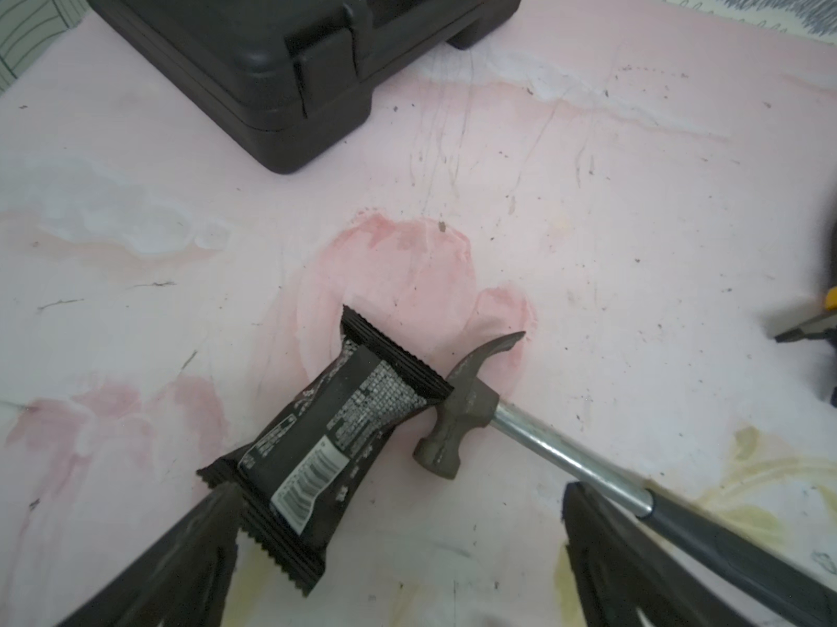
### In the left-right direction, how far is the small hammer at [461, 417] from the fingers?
Right 22 mm

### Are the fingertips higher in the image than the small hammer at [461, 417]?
No

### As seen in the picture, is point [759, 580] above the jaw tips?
No

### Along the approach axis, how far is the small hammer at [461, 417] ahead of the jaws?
Around 40 mm

